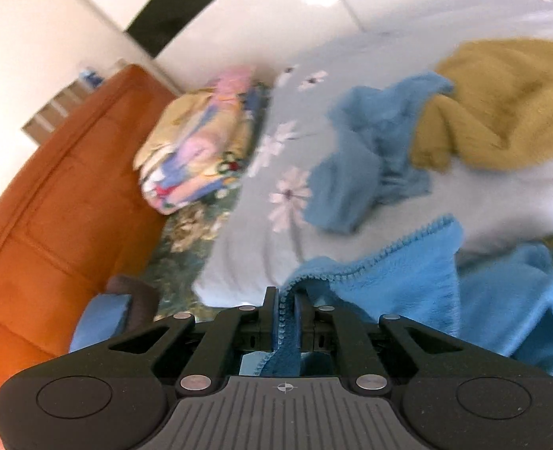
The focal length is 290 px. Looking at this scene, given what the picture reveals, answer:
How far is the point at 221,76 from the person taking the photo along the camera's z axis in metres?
1.199

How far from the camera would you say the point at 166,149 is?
922 mm

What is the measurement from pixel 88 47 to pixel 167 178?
3.484ft

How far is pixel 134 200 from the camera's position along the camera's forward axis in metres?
1.063

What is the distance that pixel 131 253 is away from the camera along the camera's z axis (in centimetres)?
99.6

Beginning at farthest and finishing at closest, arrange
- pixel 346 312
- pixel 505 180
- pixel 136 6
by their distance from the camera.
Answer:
pixel 136 6, pixel 505 180, pixel 346 312

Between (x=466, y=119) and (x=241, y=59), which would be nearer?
(x=466, y=119)

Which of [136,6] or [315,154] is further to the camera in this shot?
[136,6]

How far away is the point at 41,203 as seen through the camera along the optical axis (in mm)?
780

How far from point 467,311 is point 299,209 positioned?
0.344 metres

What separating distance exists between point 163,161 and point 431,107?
841mm

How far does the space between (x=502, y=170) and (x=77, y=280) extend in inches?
43.56

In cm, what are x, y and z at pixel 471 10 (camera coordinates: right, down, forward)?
(61.0, -68.2, 59.9)

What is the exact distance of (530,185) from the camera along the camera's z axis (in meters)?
0.270

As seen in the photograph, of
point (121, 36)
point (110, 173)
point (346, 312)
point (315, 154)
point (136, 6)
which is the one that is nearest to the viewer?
point (346, 312)

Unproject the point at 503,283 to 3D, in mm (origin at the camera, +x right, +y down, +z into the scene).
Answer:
(236, 61, 240)

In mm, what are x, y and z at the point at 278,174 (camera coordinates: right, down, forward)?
(5, -116, 676)

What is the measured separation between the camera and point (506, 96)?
0.337 metres

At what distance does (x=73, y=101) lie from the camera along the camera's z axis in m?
1.076

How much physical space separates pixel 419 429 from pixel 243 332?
0.199 feet

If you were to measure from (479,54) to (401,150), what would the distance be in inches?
11.79

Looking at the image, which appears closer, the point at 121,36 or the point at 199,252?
the point at 199,252

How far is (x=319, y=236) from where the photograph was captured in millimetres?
464
